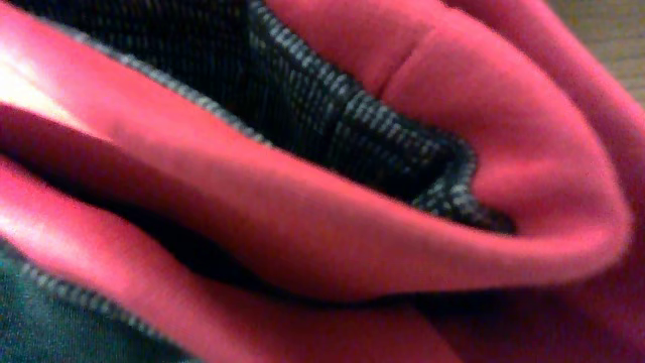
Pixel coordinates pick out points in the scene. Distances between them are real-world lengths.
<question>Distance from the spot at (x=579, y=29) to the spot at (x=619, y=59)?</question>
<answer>1.5 centimetres</answer>
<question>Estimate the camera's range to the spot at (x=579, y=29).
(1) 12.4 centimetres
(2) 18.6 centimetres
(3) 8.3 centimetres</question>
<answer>(3)</answer>
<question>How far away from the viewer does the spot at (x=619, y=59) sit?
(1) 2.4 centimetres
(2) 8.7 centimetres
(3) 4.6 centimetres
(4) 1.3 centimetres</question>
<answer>(2)</answer>
